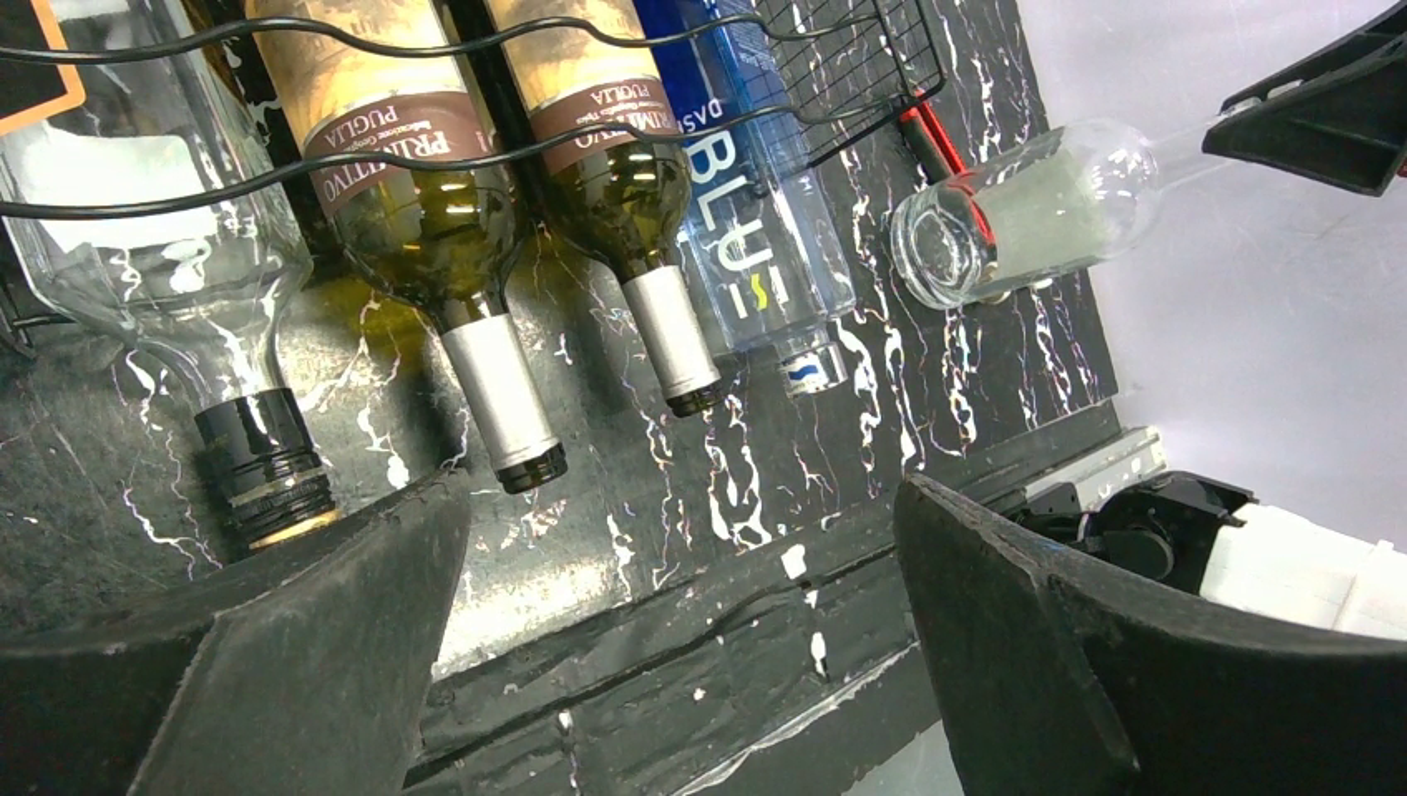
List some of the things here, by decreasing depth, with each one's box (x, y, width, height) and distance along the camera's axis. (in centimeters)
1. black wire rack: [0, 0, 946, 357], 54.4 cm
2. clear glass bottle: [891, 119, 332, 189], 44.4 cm
3. clear glass bottle: [637, 0, 219, 395], 36.1 cm
4. green wine bottle: [484, 0, 238, 416], 31.6 cm
5. green wine bottle: [246, 0, 320, 493], 26.5 cm
6. clear glass bottle: [0, 0, 337, 551], 22.1 cm

